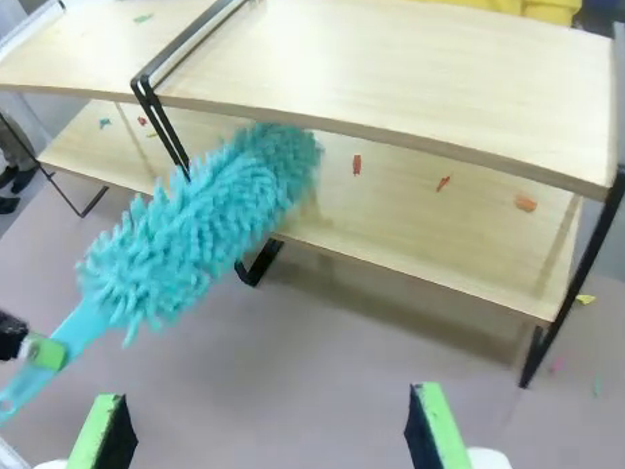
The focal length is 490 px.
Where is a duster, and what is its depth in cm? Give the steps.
Pixel: (204, 217)
Opposite edges: (112, 229), (184, 309)
Span in the image = √((184 − 112)² + (309 − 229)²) = 108 px
Real span ≈ 10.0 cm
Distance from the camera = focal length × real span / span in the image = 490 × 10.0 / 108 = 45.4 cm
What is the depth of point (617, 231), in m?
1.207
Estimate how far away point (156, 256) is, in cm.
42.0
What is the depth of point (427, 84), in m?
0.342
